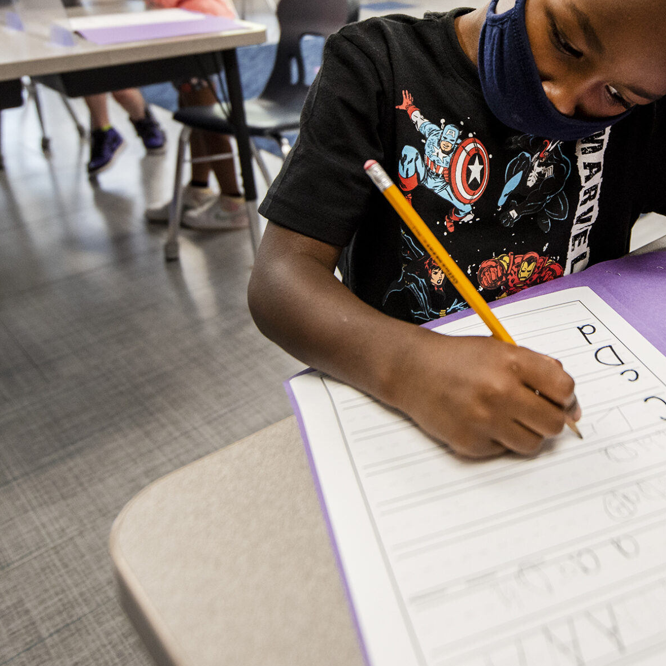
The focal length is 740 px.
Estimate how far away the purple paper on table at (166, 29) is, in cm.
172.9
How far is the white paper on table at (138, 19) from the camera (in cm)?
191.0
